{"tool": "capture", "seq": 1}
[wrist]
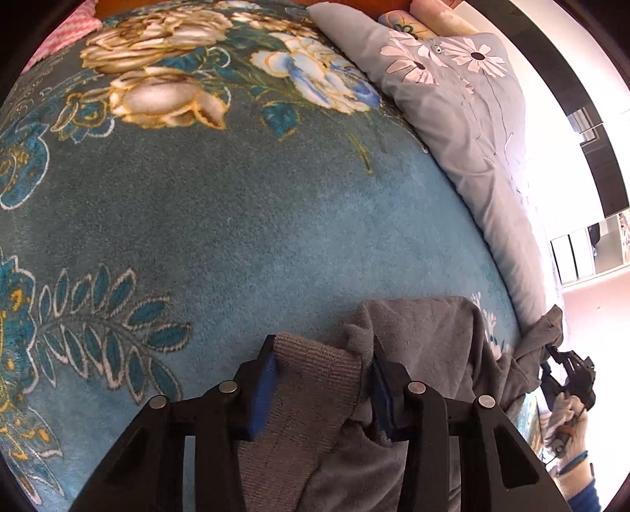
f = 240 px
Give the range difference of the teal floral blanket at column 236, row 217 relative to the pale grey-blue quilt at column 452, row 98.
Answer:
Something like -0.101 m.
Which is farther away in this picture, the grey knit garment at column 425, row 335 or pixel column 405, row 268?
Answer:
That would be pixel column 405, row 268.
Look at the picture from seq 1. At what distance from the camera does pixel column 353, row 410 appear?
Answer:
I'd estimate 0.107 m.
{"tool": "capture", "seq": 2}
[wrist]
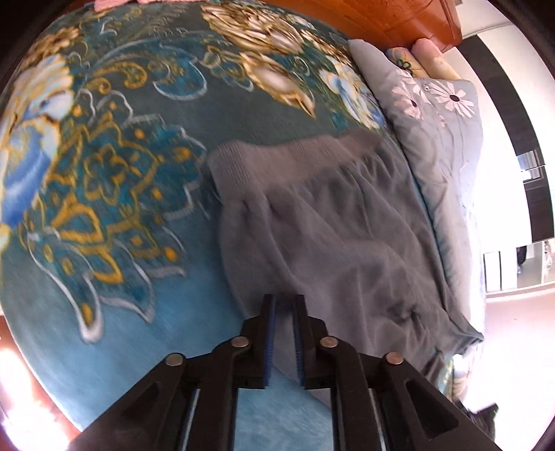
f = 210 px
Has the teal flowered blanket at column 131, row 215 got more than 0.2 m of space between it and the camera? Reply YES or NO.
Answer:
NO
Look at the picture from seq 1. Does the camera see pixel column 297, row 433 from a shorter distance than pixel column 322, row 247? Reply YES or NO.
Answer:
YES
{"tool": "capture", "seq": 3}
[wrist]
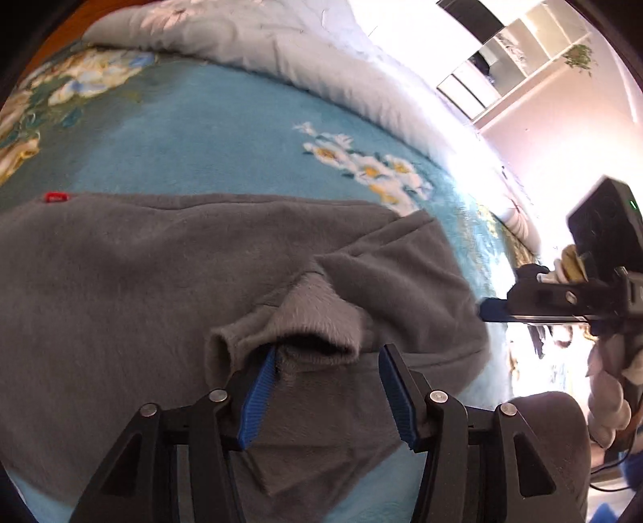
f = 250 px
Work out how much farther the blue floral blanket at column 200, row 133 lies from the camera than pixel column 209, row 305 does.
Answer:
Around 0.063 m, I think.
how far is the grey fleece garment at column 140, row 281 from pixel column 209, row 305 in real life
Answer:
Looks like 0.050 m.
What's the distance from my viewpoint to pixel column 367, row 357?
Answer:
I'd estimate 0.165 m.
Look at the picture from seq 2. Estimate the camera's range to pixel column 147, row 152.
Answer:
Its depth is about 0.123 m.
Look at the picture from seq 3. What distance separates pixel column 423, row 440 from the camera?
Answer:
0.060 m from the camera.
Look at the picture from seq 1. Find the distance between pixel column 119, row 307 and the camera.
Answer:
The camera is 0.090 m from pixel column 119, row 307.
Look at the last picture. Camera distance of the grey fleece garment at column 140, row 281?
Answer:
That's 0.123 m.
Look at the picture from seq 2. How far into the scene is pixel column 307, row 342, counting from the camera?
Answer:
Its depth is about 0.077 m.
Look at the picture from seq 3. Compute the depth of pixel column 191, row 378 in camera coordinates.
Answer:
0.122 m, roughly.
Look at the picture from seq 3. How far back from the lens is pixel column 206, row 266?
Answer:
Estimated at 0.146 m.
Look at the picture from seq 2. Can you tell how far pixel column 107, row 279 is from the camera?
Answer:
0.097 m or so.
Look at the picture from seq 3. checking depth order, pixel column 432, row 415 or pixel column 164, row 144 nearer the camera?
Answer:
Pixel column 432, row 415, by the look of it.
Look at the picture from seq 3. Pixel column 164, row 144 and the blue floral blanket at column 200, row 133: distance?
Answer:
Around 0.043 m.
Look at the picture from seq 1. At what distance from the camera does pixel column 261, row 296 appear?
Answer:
Looks like 0.134 m.
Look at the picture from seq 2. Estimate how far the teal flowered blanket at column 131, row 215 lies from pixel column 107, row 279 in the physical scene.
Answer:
~0.044 m
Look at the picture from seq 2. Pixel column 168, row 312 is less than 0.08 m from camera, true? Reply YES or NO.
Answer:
NO
